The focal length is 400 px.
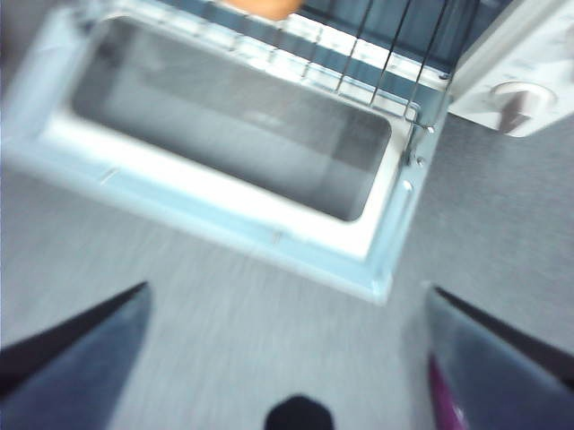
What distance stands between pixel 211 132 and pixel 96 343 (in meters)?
0.271

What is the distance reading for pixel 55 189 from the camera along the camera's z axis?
31.7 cm

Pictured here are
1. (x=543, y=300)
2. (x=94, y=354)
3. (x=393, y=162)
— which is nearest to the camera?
(x=94, y=354)

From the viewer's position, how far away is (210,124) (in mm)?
332

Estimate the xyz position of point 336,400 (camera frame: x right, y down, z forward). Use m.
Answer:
(0.033, 0.146, 0.315)

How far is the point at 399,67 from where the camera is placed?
11.56 inches

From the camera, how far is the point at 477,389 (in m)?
0.078

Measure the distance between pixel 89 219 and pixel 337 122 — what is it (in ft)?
0.701

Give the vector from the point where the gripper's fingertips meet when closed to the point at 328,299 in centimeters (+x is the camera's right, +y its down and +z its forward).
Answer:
(2.8, 4.3, 19.0)

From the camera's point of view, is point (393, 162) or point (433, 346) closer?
point (433, 346)

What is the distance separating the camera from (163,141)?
12.89 inches

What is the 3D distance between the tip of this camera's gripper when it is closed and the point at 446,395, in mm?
59

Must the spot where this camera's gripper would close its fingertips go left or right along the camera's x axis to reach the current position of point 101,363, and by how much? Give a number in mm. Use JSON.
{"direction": "left", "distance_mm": 37}

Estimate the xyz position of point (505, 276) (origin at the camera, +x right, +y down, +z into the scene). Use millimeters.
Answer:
(174, 52, 334)

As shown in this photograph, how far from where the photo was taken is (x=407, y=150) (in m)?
0.306

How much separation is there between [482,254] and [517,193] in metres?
0.060

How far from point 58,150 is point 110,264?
9.2 cm

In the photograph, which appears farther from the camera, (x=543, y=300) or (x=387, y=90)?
(x=543, y=300)

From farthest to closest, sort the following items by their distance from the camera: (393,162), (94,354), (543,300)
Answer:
(543,300)
(393,162)
(94,354)

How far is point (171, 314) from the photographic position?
0.336ft

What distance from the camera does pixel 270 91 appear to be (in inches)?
13.31

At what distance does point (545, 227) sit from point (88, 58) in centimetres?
40.2

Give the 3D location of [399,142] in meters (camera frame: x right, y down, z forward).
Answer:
(0.081, -0.054, 0.310)

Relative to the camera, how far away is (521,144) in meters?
0.347

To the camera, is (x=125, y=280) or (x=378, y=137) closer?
(x=125, y=280)

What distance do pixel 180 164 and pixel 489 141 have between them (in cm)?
25.4

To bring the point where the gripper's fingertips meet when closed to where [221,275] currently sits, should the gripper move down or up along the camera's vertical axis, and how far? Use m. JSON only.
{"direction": "down", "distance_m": 0.023}
